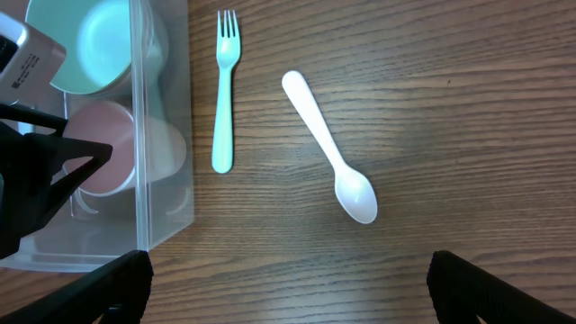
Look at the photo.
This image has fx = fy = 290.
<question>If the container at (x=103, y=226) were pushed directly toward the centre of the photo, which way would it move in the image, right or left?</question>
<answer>right</answer>
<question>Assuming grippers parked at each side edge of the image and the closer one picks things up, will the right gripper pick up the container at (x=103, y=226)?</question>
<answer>no</answer>
